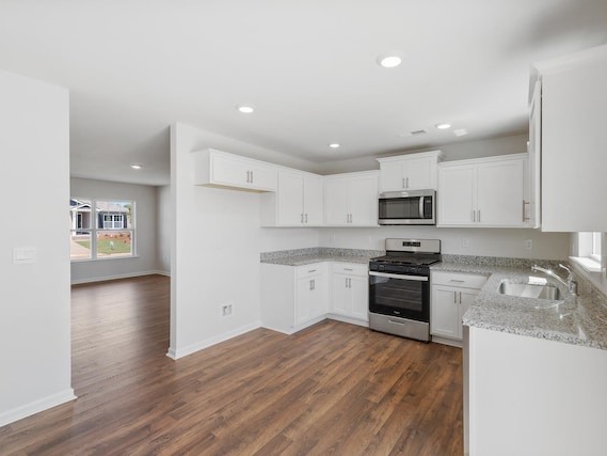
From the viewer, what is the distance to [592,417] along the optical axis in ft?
4.34

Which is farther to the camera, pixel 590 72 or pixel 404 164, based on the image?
pixel 404 164

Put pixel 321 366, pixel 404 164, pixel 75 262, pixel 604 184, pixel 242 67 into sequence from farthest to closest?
pixel 75 262
pixel 404 164
pixel 321 366
pixel 242 67
pixel 604 184

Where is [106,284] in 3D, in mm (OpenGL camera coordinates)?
(-4523, -1298, -7501)

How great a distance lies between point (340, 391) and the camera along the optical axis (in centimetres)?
264

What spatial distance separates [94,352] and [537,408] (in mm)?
4002

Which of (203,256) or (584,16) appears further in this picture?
(203,256)

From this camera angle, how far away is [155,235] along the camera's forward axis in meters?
8.94

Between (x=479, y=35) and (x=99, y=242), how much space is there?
876 centimetres

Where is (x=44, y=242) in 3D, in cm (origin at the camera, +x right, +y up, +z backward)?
(-195, -11, -249)

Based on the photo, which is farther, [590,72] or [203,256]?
[203,256]

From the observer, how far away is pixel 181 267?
11.1 ft

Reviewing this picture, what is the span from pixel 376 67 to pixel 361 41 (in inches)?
13.6

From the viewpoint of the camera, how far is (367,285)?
4.15 meters

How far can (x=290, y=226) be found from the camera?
4400 mm

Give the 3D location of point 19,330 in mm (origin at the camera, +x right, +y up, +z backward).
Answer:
(-2035, -736, -2375)

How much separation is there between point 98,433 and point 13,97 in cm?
241

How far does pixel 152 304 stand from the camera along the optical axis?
5.65 m

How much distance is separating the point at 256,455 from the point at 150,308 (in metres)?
4.17

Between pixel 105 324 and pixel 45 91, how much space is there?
3.30 meters

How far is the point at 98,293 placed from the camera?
6602mm

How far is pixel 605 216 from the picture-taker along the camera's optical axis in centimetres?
135

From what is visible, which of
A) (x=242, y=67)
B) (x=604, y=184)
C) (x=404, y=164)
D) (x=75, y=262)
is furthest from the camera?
(x=75, y=262)
